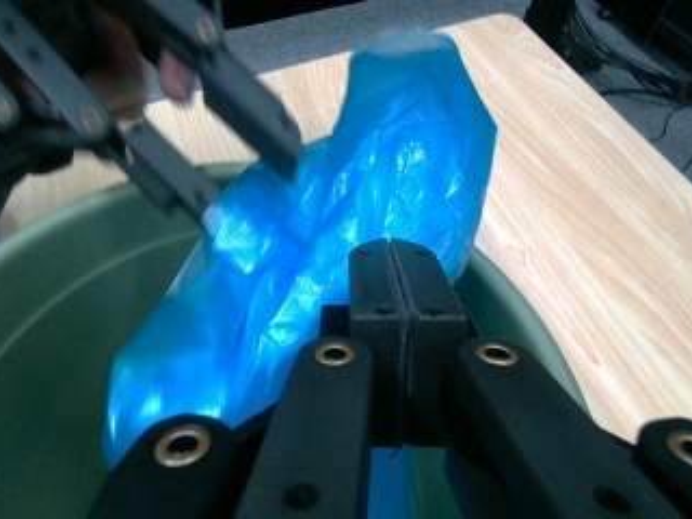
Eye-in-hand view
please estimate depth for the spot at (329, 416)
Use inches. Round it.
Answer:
2
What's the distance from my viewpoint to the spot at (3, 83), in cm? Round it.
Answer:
12
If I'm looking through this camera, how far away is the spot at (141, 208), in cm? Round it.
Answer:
18
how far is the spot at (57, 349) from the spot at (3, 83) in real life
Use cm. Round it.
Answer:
11
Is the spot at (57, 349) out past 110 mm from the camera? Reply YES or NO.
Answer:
YES
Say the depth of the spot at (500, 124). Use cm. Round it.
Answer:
48
